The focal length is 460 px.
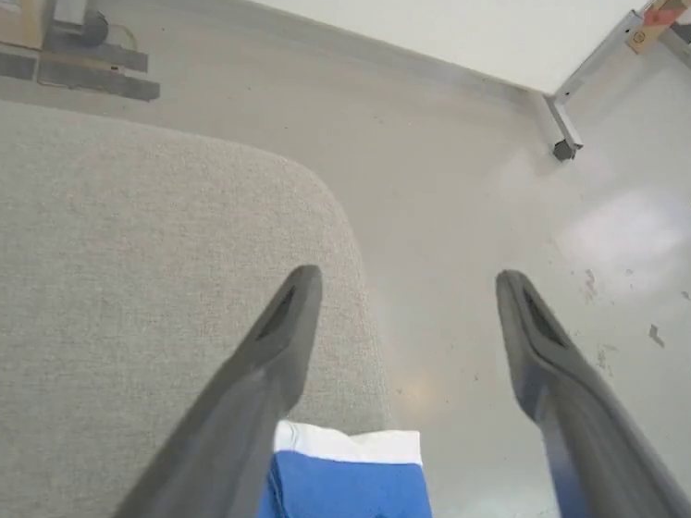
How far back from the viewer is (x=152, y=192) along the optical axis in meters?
0.317

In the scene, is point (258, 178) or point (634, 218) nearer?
point (258, 178)

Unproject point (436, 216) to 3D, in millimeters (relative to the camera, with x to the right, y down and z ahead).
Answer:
(193, -89, 953)

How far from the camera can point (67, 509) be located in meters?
0.220

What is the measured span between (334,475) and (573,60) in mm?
1213

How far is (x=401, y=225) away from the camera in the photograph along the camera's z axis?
908 millimetres

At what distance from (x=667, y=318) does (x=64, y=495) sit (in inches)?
50.03

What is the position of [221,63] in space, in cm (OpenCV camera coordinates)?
(-24.4, -38.9, 91.5)

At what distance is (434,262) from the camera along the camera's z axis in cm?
89.4

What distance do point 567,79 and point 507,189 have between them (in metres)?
0.388

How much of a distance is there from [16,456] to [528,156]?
1223 mm

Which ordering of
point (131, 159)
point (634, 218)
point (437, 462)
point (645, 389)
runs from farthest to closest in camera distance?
1. point (634, 218)
2. point (645, 389)
3. point (437, 462)
4. point (131, 159)

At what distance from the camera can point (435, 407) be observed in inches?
29.73

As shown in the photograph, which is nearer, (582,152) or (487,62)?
(487,62)

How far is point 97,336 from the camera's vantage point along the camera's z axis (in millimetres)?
259

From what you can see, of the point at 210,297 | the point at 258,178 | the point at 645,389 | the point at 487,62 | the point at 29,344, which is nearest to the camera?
the point at 29,344

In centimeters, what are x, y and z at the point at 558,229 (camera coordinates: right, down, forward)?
(52.9, -7.1, 108.8)

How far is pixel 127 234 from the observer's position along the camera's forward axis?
11.58 inches

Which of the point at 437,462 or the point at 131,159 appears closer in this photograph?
the point at 131,159

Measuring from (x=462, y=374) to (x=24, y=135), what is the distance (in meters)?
0.705

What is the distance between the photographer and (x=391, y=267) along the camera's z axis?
85.1cm

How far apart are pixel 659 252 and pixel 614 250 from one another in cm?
19.5

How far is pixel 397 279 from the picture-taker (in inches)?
33.15
